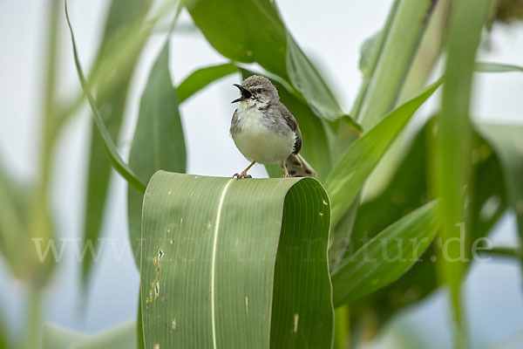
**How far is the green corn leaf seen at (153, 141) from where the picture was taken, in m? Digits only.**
0.542

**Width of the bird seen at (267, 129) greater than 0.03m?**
Yes

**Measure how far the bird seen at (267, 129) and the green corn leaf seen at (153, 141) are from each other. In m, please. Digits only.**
0.081

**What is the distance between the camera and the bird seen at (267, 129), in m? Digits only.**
0.515

